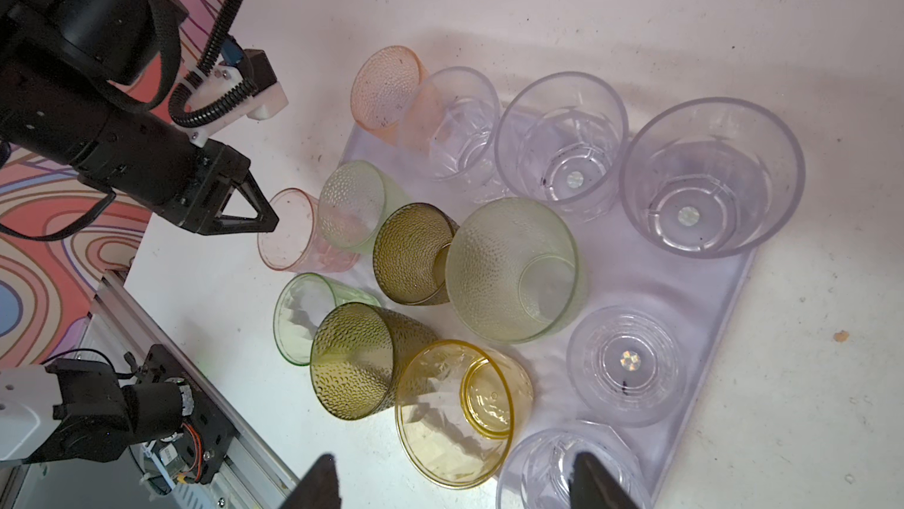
How much lateral travel brings the tool tip in line with the pale green dimpled tumbler? -> 3.0 in to the left
Determine the axial distance between the fingertips and the pale green dimpled tumbler. -> 10.0 in
